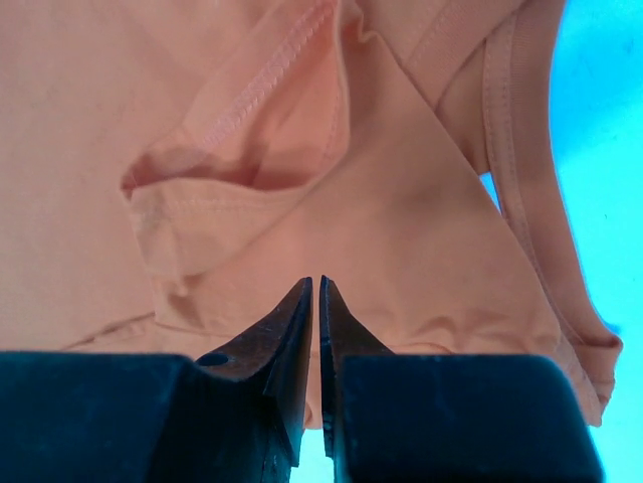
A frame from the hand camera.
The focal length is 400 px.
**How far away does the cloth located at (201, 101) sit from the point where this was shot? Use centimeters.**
It's roughly 17.8 cm from the lens.

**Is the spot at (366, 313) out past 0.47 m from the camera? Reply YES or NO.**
NO

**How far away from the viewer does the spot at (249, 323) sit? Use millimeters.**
It's roughly 212 mm from the lens.

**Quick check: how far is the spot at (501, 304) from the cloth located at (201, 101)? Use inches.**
They're about 6.7 in apart.

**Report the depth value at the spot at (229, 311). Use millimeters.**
The depth is 211 mm.

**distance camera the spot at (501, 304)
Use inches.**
7.5 in or so.

